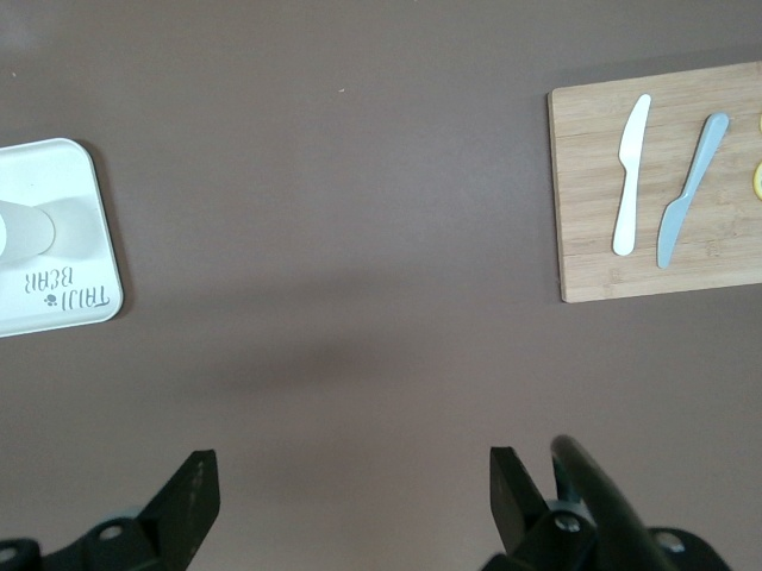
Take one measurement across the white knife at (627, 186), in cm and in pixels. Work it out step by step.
Actual size ≈ 16.8 cm
Endpoints: (620, 255), (638, 99)
Size in the image = sqrt((638 - 620)^2 + (255 - 99)^2) = 157 px
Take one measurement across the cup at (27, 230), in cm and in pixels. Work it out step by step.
Actual size ≈ 5.8 cm
Endpoints: (27, 206), (27, 257)
Size in the image = 257 - 206 = 51 px
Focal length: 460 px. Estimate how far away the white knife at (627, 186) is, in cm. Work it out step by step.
Depth = focal length * actual size / size in the image = 460 * 16.8 / 157 = 49.2 cm
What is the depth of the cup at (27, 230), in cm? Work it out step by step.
Depth = focal length * actual size / size in the image = 460 * 5.8 / 51 = 52.3 cm
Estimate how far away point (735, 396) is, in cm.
54.3
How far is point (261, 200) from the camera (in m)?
0.540
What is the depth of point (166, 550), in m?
0.114
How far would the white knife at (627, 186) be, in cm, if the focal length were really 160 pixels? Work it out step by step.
Depth = focal length * actual size / size in the image = 160 * 16.8 / 157 = 17.1 cm
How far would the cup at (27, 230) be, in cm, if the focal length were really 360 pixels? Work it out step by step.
Depth = focal length * actual size / size in the image = 360 * 5.8 / 51 = 40.9 cm
